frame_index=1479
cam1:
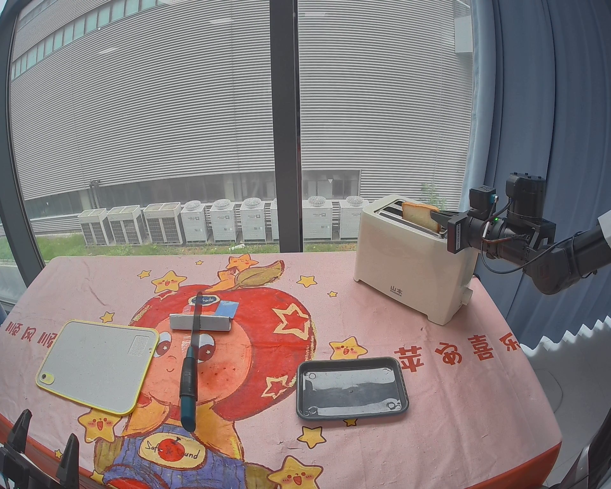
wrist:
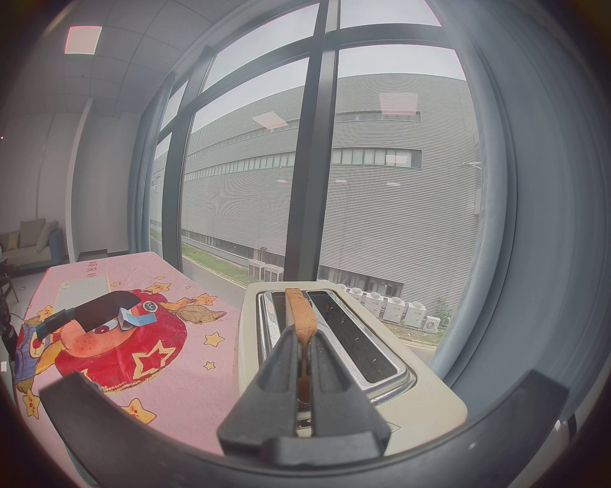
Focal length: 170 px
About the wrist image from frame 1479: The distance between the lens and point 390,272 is 56cm.
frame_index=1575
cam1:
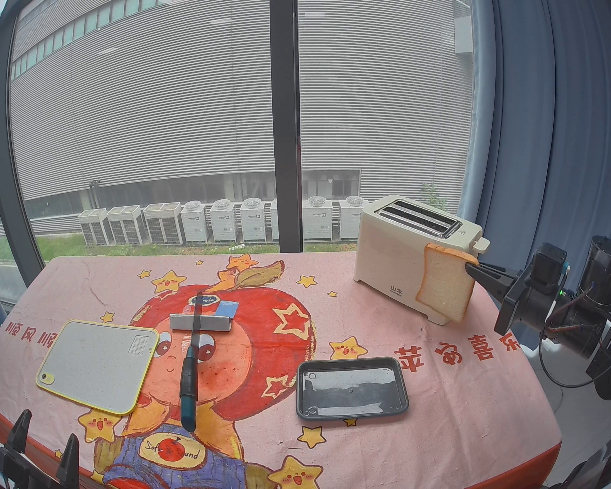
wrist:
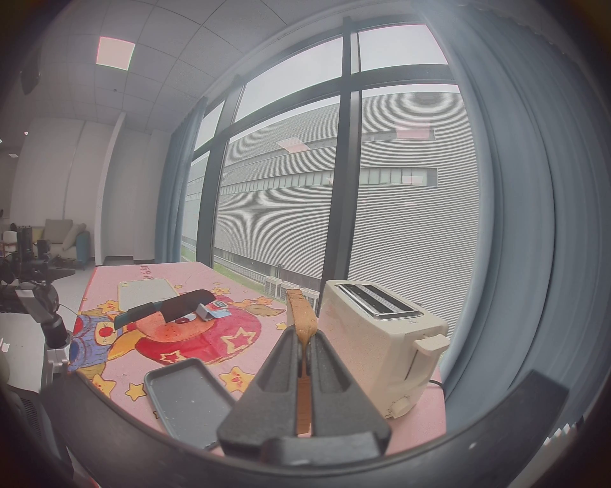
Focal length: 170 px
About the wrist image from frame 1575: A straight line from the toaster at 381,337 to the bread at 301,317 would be 13cm long.
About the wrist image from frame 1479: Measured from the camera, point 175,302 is 36cm away.
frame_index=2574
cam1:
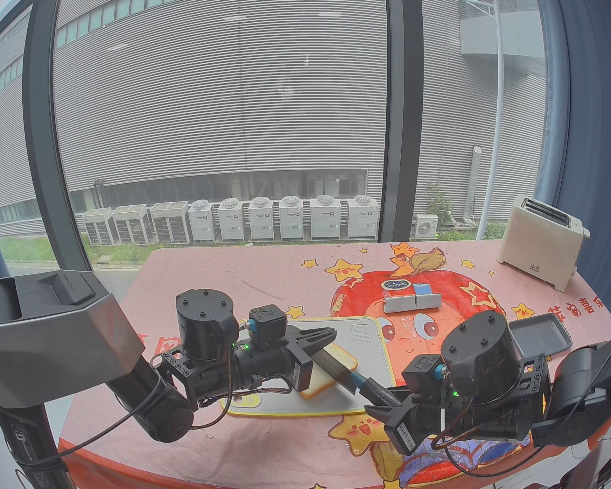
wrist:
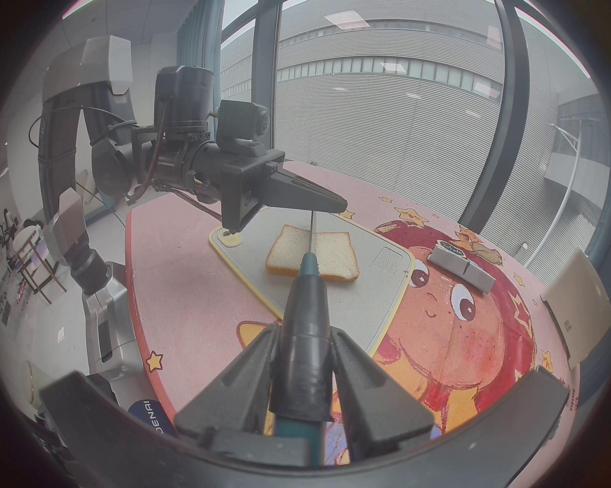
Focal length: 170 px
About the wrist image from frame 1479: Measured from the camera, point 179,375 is 18cm away.
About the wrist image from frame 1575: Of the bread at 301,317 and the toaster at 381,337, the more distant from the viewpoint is the toaster.
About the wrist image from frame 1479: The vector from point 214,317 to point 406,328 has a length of 66cm.
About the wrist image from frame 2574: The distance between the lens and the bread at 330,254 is 20cm.
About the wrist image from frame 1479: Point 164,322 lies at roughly 28cm from the camera.
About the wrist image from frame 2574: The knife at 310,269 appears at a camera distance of 10cm.
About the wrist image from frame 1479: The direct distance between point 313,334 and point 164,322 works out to 39cm.
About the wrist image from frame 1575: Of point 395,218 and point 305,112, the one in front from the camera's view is point 395,218.
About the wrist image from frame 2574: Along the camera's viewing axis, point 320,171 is 52cm out.
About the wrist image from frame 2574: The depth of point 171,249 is 20cm.
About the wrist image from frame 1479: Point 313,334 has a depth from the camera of 8cm.
